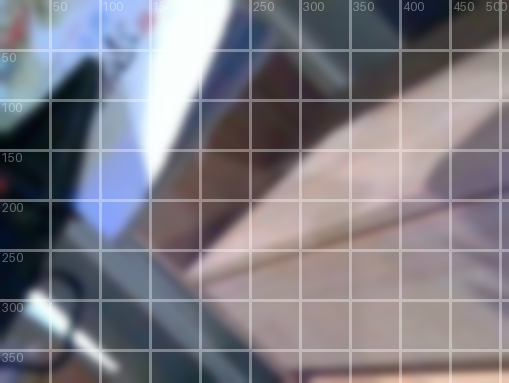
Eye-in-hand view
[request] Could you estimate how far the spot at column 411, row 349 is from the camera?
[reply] About 62.3 centimetres from the camera.
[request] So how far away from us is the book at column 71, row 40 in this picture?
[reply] Roughly 39.9 centimetres from the viewpoint.
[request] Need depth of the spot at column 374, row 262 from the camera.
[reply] 55.8 centimetres or so.
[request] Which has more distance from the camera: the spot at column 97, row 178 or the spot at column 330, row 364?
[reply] The spot at column 330, row 364 is deeper.
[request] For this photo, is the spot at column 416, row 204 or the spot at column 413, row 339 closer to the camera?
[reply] The spot at column 416, row 204 is the nearer one.
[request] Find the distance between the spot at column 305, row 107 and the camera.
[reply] The spot at column 305, row 107 sits about 91.9 centimetres away.
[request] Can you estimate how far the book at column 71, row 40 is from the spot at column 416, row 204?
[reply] roughly 23.2 centimetres
